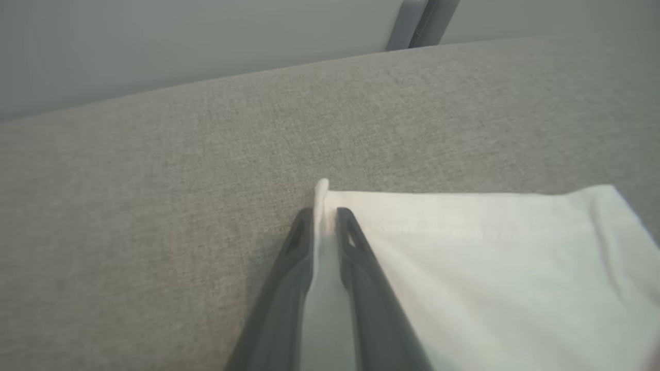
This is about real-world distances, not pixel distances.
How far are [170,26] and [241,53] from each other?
93mm

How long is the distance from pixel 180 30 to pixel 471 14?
517 mm

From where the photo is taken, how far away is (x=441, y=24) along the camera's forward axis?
481mm

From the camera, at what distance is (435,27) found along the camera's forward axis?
48.1 centimetres

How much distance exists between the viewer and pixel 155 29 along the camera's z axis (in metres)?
0.302

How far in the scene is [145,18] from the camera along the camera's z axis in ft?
0.943

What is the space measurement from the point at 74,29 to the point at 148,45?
0.076m

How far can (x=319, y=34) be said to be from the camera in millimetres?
352

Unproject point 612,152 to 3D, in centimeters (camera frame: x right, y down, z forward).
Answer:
(14.9, -2.4, 12.6)

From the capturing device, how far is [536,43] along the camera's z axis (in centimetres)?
16.8

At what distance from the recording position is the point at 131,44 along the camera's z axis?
305 mm

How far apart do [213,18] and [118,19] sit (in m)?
0.107

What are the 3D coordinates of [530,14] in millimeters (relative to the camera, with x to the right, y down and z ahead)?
(432, -397, 517)

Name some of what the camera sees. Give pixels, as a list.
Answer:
- sleeve [463, 237]

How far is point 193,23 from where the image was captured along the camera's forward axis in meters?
0.313
